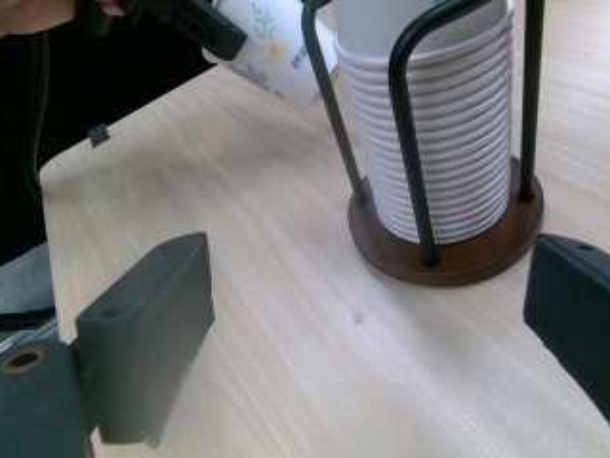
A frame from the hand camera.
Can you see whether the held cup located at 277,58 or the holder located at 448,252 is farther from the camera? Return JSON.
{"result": "held cup"}
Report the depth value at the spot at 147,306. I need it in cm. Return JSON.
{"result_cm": 7.0}
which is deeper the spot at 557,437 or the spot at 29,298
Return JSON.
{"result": "spot at 29,298"}
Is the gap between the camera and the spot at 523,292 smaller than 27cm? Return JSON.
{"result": true}
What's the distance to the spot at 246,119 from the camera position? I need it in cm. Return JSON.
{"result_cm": 39.6}
